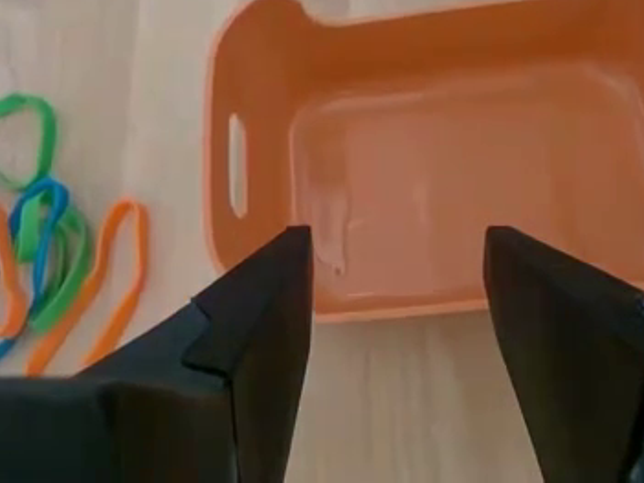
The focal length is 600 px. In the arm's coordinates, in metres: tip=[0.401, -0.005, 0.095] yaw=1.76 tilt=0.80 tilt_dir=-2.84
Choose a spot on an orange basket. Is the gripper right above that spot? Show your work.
Orange basket: pixel (529, 61)
Where the gripper would land: (416, 343)
Error right in the image: about 0.047 m
Error up in the image: about 0.098 m
Image right, in the arm's axes = (cos(yaw), sin(yaw)) = (cos(1.76), sin(1.76)) = (-0.188, 0.982)
Image up, in the arm's axes = (-sin(yaw), cos(yaw)) = (-0.982, -0.188)
Move = error right * image right + error up * image up = 0.047 * (-0.188, 0.982) + 0.098 * (-0.982, -0.188) = (-0.105, 0.028) m
New position = tip + move = (0.401, -0.005) + (-0.105, 0.028) = (0.296, 0.023) m
Length of the move = sqrt((-0.105)^2 + 0.028^2) = 0.109 m
Lined up (within 0.02 m)? 0.109 >= 0.02, so no
